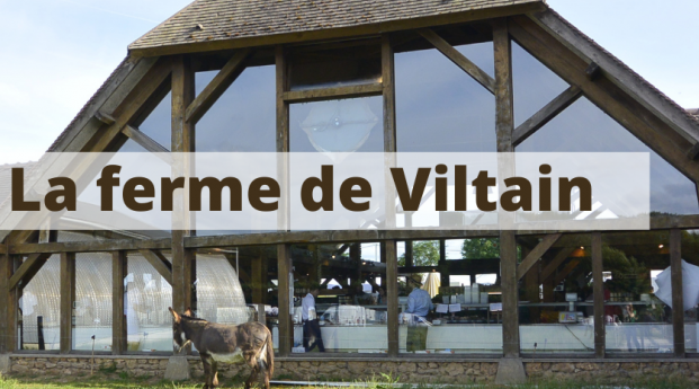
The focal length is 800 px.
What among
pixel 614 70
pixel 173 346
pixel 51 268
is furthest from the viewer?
pixel 51 268

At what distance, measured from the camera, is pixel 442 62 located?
15.4 m

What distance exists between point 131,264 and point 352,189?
17.8 feet

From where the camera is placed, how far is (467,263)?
47.6ft

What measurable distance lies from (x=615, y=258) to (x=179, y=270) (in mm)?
8105

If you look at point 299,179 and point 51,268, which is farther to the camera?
point 51,268

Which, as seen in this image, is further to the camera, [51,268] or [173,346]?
[51,268]

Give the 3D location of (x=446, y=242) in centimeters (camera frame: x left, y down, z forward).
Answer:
(-174, 88, 1461)

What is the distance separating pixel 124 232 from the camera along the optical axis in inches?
678

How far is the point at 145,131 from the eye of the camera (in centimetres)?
1673

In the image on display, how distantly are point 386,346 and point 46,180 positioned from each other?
7869mm

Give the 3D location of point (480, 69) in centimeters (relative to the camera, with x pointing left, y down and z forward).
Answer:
(-236, -226, 1488)

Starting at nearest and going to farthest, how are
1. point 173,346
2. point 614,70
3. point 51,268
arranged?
point 614,70 → point 173,346 → point 51,268

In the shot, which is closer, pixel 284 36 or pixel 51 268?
pixel 284 36

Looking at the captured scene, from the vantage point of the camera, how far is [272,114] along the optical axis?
16.0 meters

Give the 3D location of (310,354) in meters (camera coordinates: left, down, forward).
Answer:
(0.75, 3.03, 15.07)

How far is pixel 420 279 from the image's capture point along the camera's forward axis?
48.5 ft

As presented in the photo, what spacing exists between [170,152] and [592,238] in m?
8.21

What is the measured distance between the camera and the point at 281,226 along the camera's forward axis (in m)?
15.4

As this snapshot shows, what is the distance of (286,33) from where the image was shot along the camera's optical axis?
48.4 ft

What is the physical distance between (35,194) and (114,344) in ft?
11.8

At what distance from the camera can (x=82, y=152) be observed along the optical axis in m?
16.5

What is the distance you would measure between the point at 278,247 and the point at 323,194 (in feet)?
4.39
